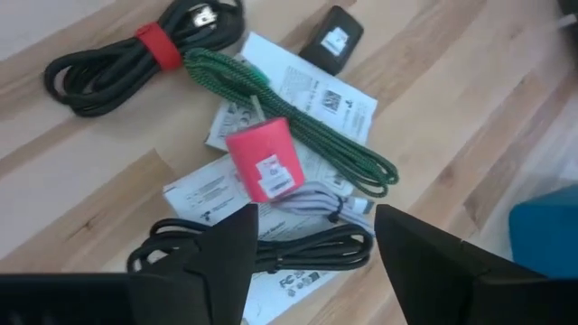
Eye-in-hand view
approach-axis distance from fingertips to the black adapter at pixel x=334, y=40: 13 centimetres
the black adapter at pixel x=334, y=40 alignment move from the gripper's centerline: right 2 centimetres; up 7 centimetres
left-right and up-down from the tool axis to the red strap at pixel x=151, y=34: left 9 centimetres; up 7 centimetres
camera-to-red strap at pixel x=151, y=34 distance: 17 centimetres
